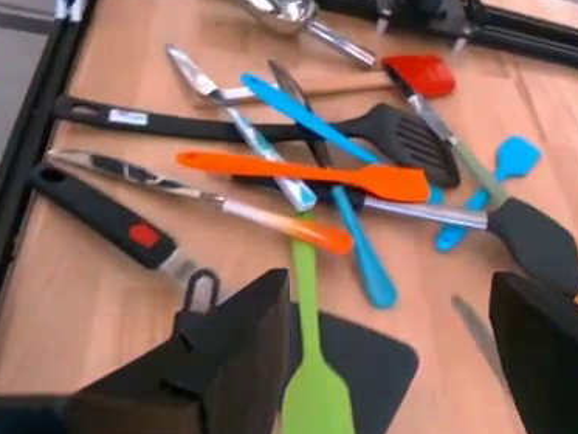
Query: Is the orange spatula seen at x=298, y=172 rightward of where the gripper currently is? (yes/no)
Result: no
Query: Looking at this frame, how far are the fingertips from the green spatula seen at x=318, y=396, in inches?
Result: approximately 8.3 inches
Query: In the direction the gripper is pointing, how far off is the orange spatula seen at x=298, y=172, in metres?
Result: approximately 0.274 metres
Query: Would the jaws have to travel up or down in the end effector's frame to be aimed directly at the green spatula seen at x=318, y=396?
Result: down
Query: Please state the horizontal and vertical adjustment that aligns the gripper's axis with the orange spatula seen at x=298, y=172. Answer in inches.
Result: left: 2.0 inches, down: 2.2 inches
